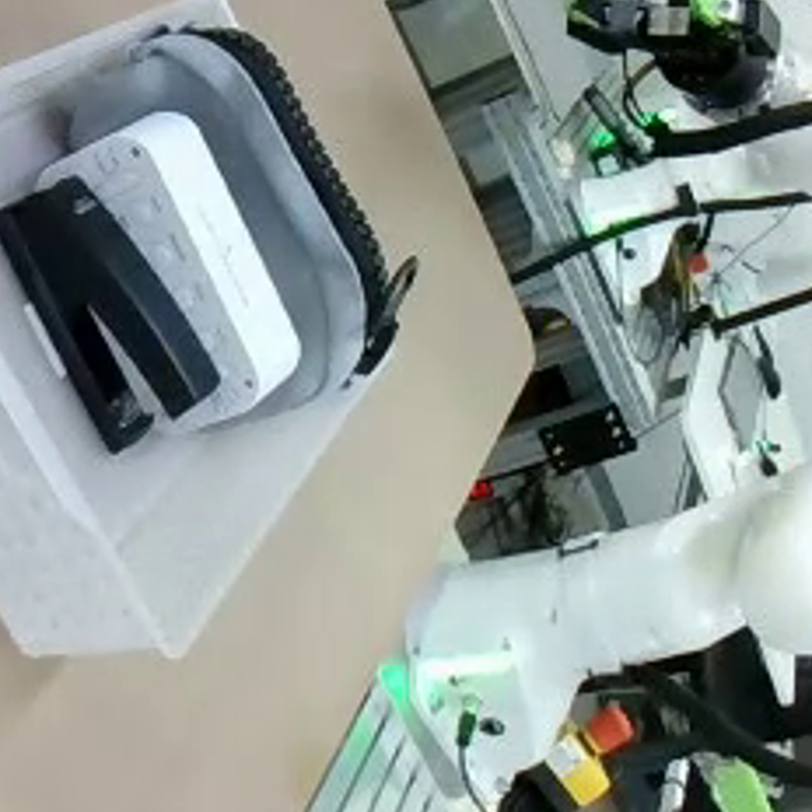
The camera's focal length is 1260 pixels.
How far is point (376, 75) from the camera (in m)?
0.975
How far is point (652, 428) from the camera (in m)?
2.095
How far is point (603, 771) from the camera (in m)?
1.161
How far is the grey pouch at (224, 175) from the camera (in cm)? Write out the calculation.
Physical span ≈ 18.2 cm
Opposite edges: (141, 47), (354, 376)
Span in the image = √((354 − 141)² + (376 − 47)²) = 392 px
Depth = focal length × physical span ÷ span in the image = 1260 × 18.2 ÷ 392 = 58.5 cm
